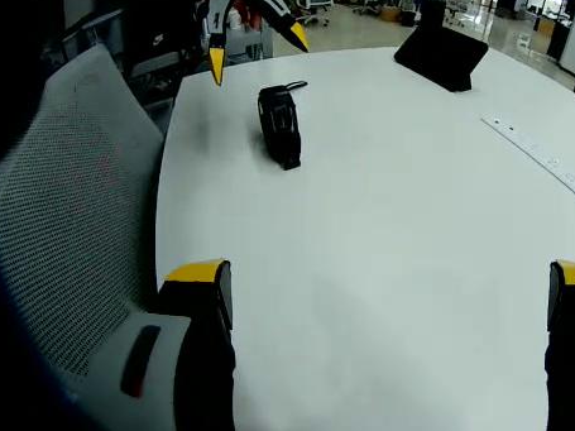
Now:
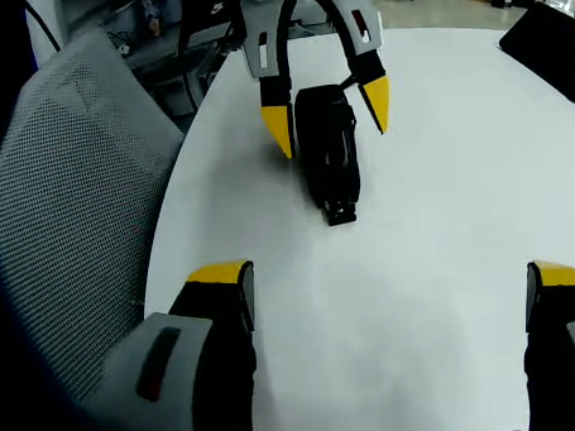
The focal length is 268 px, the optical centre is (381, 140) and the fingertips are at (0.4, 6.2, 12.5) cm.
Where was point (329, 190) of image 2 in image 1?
[281, 149]
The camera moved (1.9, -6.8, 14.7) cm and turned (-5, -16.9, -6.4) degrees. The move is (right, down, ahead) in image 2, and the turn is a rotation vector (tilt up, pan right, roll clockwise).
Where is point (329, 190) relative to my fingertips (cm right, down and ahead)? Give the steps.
Same point in image 1: (281, 149)
Lens distortion: small
With the camera's turn undone = (281, 149) rotated by (5, 16.9, 6.4) degrees = (365, 119)
Shift in y = 119 - 190 = -71 px
Pixels from centre = 119 - 140 = -21 px
Depth = (focal length × move down - pixels from centre × move ahead) / shift = (268 × (-6.8) - (-21) × 14.7) / (-71) = (-1822.4 - (-308.7)) / (-71) = -1513.7 / (-71) = 21.3 cm
Right of the camera ≈ -4.3 cm
Down from the camera ≈ 4.1 cm
Offset = (right, down, depth) - fingertips = (-4.3, 4.1, 21.3) - (0.4, 6.2, 12.5) = (-4.7, -2.1, 8.8) cm
Between the fingers? no
